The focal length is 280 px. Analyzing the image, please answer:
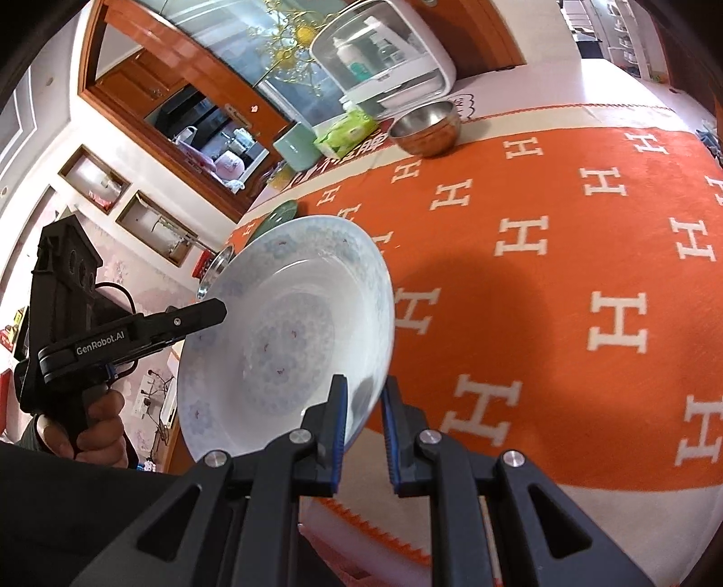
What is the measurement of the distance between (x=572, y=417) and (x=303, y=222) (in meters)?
0.216

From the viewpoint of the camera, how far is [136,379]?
1.477 metres

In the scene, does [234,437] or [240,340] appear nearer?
[234,437]

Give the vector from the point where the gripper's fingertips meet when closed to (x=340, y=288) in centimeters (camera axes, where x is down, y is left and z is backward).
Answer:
(-5.0, 1.4, -3.3)

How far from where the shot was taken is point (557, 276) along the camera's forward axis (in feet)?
0.552

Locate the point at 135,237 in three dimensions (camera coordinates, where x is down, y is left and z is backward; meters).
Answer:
(-0.500, 1.546, -1.358)

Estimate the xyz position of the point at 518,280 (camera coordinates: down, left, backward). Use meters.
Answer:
(-0.024, -0.121, -0.189)

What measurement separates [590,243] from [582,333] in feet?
0.258

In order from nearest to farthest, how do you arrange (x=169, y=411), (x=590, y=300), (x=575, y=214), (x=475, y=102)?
1. (x=590, y=300)
2. (x=575, y=214)
3. (x=475, y=102)
4. (x=169, y=411)

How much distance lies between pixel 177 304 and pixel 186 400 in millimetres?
1957

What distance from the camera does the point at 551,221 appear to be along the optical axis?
0.623ft

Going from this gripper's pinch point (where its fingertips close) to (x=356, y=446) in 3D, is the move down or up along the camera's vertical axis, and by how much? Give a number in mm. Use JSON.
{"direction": "down", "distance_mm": 73}

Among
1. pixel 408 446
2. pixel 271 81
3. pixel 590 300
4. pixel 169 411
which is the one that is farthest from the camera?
pixel 169 411

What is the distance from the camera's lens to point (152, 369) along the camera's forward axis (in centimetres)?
158.4

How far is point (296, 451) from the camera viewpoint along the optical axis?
6.9cm

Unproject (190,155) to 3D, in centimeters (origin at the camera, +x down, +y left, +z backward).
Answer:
(-92.0, 101.8, -119.9)

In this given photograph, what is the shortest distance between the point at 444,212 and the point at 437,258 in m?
0.064

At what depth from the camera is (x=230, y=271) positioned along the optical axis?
0.667 feet

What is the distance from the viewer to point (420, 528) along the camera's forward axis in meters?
0.140

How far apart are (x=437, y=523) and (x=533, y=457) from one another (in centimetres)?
12.3

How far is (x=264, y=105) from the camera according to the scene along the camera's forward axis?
2.430ft

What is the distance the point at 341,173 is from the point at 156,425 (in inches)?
83.22

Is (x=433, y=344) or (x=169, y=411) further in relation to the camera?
(x=169, y=411)

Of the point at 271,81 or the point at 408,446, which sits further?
the point at 271,81

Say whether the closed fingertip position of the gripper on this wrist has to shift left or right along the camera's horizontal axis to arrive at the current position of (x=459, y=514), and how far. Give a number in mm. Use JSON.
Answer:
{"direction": "right", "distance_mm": 20}

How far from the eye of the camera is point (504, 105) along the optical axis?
314 mm

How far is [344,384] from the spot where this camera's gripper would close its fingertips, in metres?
0.027
